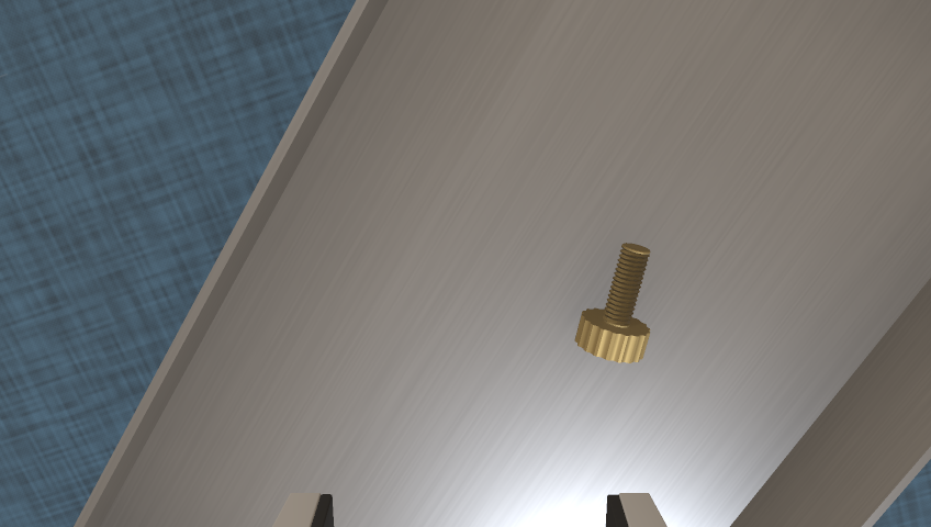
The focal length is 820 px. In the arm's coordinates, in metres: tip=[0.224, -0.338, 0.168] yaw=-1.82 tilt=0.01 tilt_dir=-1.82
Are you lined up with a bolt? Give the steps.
Bolt: pixel (615, 320)
Spot straight below the gripper: (467, 323)
Gap right in the picture ≈ 0.040 m
Gap up in the picture ≈ 0.006 m
Picture right, in the arm's axes = (cos(yaw), sin(yaw)) = (cos(-1.82), sin(-1.82)) = (-0.247, -0.969)
Picture up, in the arm's axes = (-sin(yaw), cos(yaw)) = (0.969, -0.247)
Move = gap right × picture right + gap up × picture up = 0.040 × (-0.247, -0.969) + 0.006 × (0.969, -0.247) = (-0.004, -0.040) m
Target = tip + move = (0.224, -0.338) + (-0.004, -0.040) = (0.220, -0.378) m
Distance to move = √((-0.004)² + (-0.040)²) = 0.040 m
Lined up (within 0.02 m)? 0.040 ≥ 0.02, so no
